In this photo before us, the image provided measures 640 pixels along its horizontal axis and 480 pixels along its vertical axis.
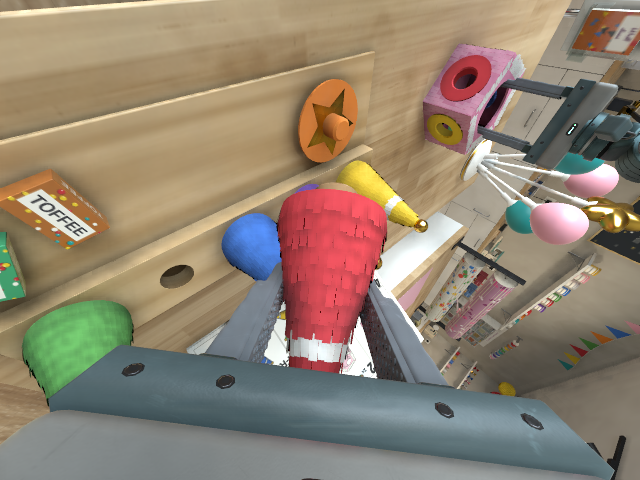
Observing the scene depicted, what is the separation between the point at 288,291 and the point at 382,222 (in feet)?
0.249

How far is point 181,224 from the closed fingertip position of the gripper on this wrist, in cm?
19.5

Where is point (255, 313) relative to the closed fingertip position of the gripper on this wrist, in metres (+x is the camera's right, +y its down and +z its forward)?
(-0.033, 0.001, -0.089)

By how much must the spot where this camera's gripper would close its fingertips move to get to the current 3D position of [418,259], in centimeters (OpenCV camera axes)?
(42.3, 4.9, 83.9)

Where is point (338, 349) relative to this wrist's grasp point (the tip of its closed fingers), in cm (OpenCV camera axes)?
(0.9, 3.1, -6.0)

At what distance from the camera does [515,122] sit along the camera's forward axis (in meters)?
1.813

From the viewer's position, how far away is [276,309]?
14.6cm

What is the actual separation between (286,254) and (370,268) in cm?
5.5

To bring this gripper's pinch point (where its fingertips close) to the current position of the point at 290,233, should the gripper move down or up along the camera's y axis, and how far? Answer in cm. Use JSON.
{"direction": "up", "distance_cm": 3.9}

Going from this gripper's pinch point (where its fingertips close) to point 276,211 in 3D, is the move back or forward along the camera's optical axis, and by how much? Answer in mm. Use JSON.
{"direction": "forward", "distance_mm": 142}

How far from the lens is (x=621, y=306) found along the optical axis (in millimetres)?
2338

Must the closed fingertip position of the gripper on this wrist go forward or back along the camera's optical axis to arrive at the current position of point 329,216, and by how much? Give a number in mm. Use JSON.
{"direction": "back", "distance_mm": 59}

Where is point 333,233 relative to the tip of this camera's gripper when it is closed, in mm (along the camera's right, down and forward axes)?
(6, -39, -60)

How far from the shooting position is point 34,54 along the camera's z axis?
16.0 centimetres

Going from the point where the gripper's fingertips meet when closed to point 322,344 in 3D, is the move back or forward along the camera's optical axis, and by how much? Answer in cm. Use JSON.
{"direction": "back", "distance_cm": 6.4}

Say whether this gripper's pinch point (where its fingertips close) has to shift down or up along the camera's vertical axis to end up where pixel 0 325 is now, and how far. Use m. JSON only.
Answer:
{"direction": "down", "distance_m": 0.041}

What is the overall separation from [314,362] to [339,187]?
117 mm

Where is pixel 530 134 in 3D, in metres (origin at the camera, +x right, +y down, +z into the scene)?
(1.548, -0.776, 1.780)

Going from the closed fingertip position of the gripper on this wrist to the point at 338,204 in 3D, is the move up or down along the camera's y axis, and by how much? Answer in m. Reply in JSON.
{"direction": "up", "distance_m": 0.056}

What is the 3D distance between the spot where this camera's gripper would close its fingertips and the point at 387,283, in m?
0.821
